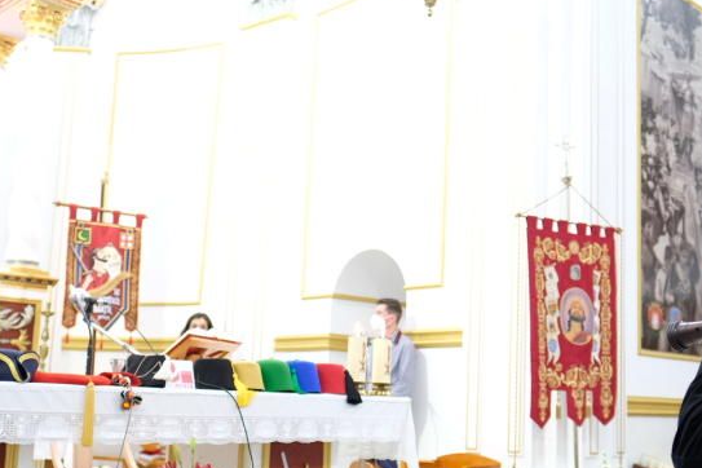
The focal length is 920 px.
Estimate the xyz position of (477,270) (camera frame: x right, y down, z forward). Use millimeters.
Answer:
(1115, 324, 7999)

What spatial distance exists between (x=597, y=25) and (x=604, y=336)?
9.38 ft

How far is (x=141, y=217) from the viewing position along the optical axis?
10298 millimetres

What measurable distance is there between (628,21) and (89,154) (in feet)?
22.1

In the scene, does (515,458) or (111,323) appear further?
(111,323)

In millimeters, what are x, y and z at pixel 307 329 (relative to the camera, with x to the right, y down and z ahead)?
(-459, 1009, 9744)

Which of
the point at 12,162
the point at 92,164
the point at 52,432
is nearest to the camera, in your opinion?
the point at 52,432

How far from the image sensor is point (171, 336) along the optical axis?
36.4 ft

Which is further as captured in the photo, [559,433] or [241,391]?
[559,433]

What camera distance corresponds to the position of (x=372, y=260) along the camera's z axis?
382 inches

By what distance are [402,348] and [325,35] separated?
3.85m

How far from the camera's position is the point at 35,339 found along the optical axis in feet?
27.9

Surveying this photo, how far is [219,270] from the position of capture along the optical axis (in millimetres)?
10890

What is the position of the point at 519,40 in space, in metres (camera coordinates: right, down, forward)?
(1.48, -1.69, 8.08)

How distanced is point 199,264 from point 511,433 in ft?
16.8

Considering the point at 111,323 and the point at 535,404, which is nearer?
the point at 535,404

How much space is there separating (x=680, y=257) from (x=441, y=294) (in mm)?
2570

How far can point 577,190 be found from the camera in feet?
25.5

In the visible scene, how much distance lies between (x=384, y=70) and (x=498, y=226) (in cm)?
243

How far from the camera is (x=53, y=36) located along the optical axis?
9227 millimetres

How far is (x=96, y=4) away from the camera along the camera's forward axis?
1200 cm

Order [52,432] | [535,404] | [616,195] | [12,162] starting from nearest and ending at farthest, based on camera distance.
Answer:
[52,432]
[535,404]
[616,195]
[12,162]

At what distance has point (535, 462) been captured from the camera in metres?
7.21
